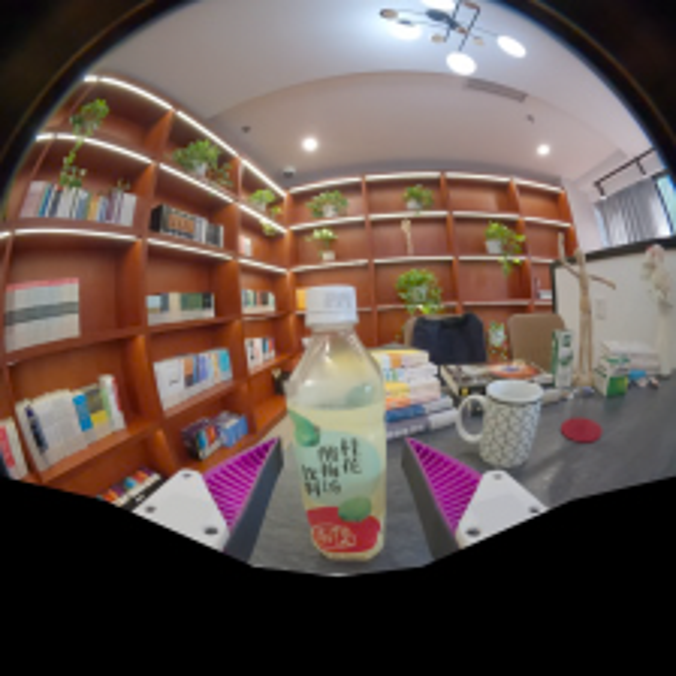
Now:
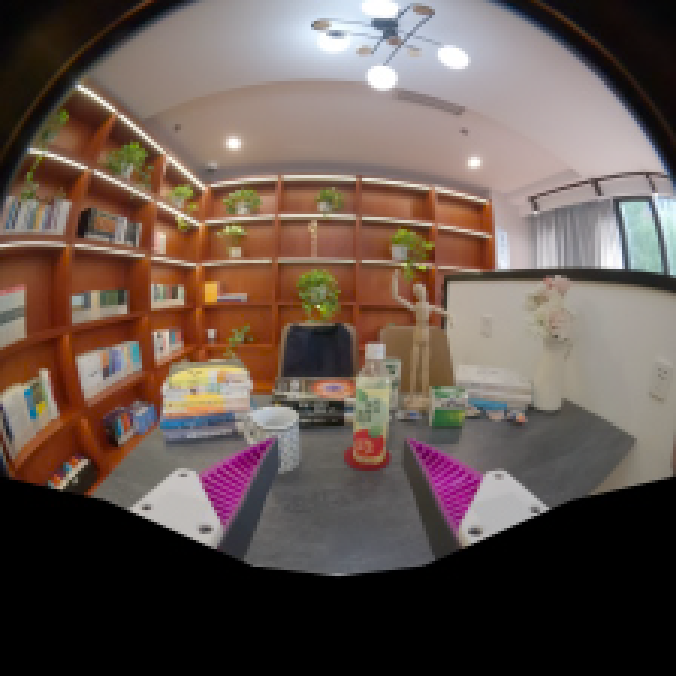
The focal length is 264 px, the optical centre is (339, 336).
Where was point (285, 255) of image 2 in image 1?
[380, 256]
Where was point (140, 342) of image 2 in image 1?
[230, 349]
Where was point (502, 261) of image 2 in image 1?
[584, 250]
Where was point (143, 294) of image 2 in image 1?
[232, 298]
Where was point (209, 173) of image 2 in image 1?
[287, 178]
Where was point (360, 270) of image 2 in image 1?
[458, 267]
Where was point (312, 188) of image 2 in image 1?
[397, 187]
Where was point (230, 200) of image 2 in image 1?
[315, 203]
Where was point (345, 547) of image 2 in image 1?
out of view
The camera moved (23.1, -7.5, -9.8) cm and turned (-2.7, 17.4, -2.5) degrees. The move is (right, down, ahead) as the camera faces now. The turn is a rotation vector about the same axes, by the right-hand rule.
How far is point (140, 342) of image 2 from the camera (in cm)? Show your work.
Match in image 1: (230, 349)
Lens distortion: too large to triangulate
Depth ≈ 160.2 cm
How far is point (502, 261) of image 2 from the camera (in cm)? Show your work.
Match in image 1: (584, 250)
Lens distortion: too large to triangulate
Depth ≈ 254.2 cm
